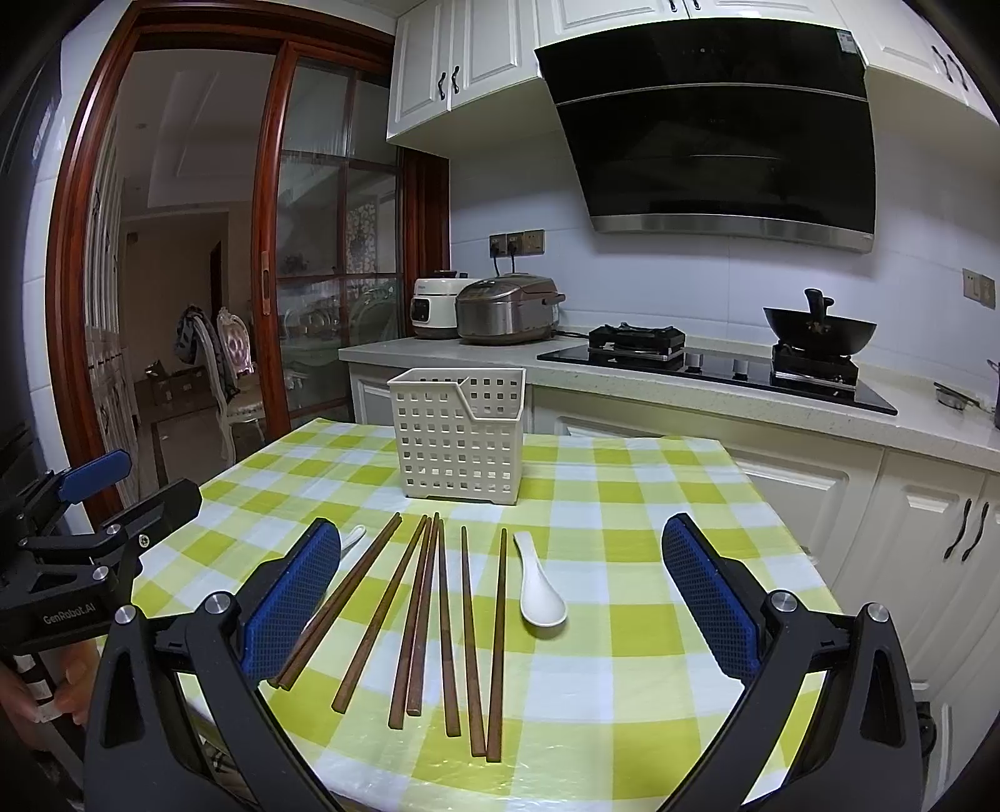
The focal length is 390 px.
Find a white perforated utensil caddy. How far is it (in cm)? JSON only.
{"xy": [456, 421], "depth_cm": 42.1}
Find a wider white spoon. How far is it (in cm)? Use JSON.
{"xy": [543, 607], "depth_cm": 27.0}
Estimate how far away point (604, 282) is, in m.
1.248
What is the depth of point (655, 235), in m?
1.090
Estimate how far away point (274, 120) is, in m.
0.896
